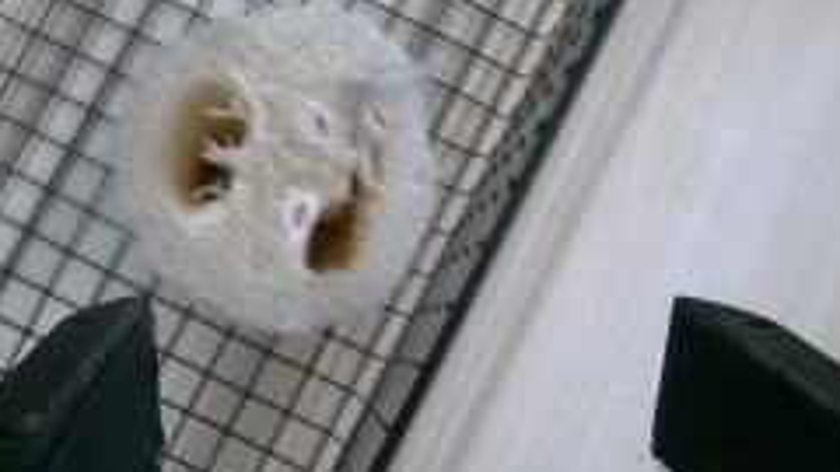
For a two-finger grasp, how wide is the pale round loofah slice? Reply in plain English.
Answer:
Just about 5.7 centimeters.
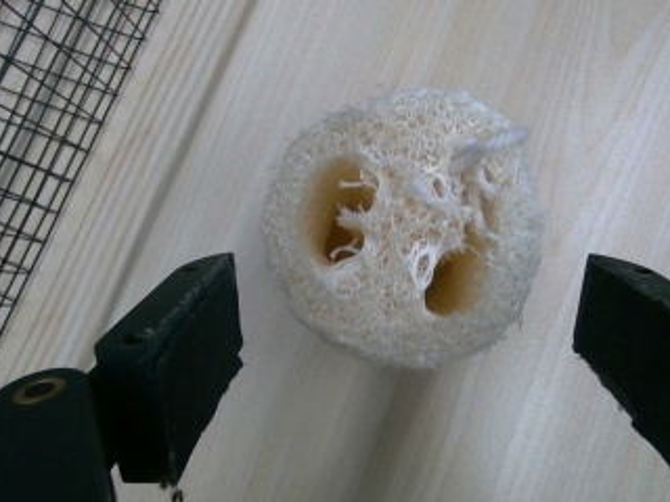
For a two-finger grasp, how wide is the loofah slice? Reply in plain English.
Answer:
Just about 5.8 centimeters.
